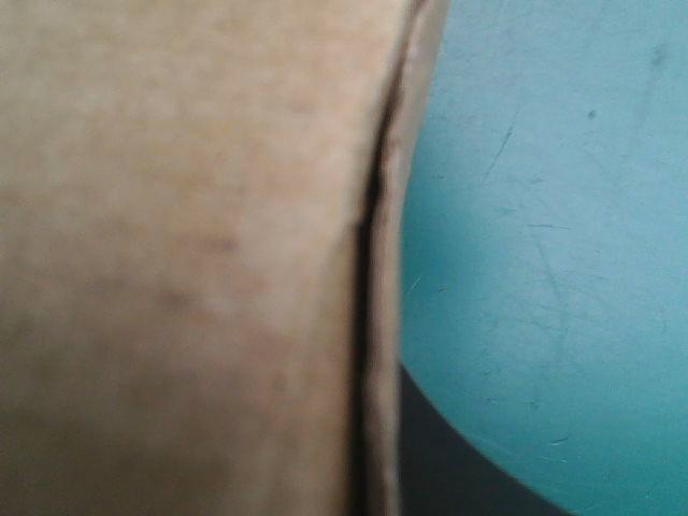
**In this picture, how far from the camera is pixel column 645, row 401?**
Its depth is about 10.0 in.

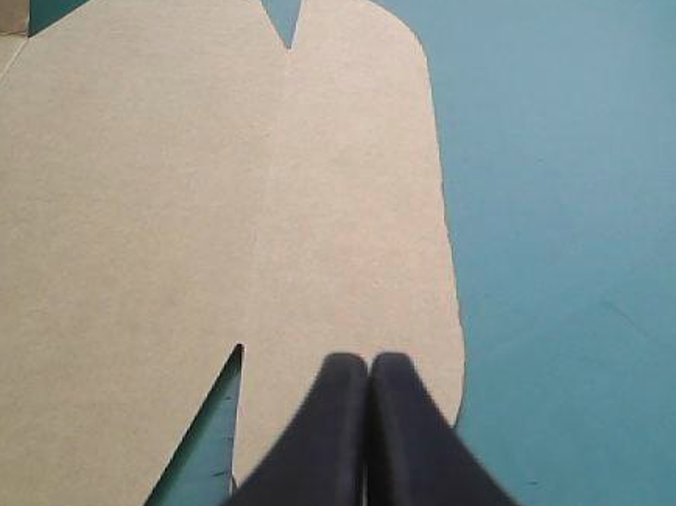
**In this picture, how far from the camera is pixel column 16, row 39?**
Its depth is about 21.0 in.

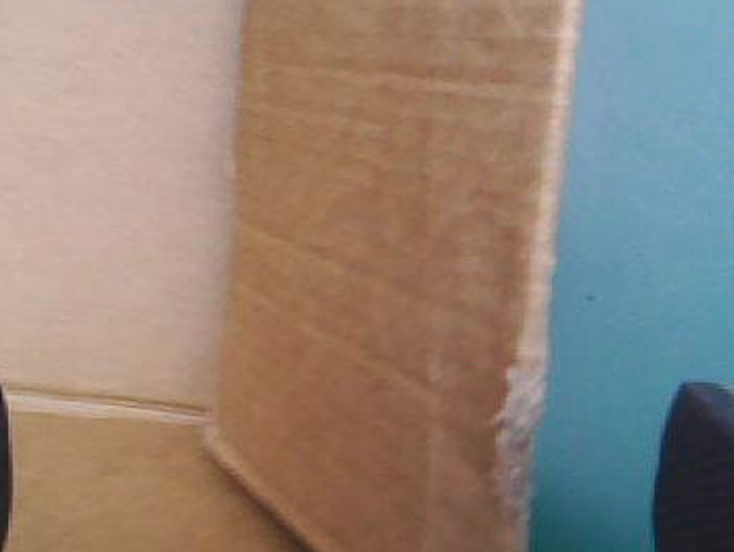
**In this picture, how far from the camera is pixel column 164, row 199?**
Its depth is about 9.7 in.

